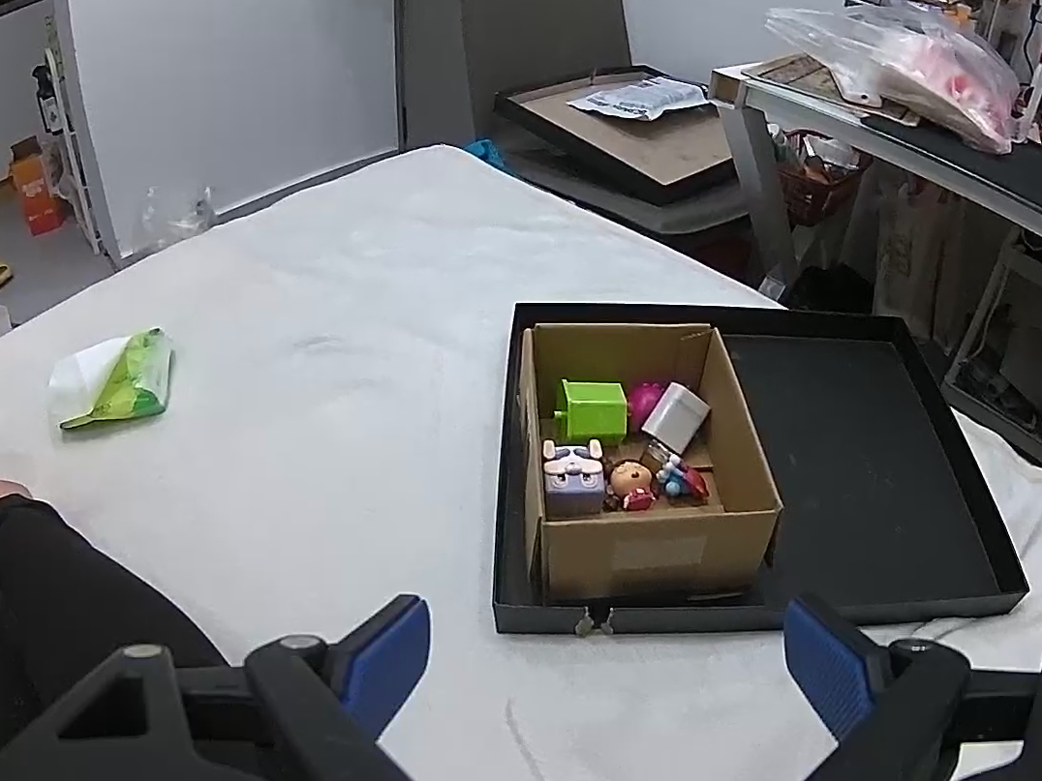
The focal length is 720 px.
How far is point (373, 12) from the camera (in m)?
1.618
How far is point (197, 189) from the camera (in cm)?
148.4
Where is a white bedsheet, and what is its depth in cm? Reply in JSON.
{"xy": [308, 333], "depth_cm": 67.7}
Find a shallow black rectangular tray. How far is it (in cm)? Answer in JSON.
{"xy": [870, 468], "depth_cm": 59.6}
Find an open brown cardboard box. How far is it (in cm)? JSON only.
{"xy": [666, 551], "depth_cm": 43.6}
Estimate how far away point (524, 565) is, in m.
0.496
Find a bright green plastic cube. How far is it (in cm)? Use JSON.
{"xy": [594, 410], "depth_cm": 54.6}
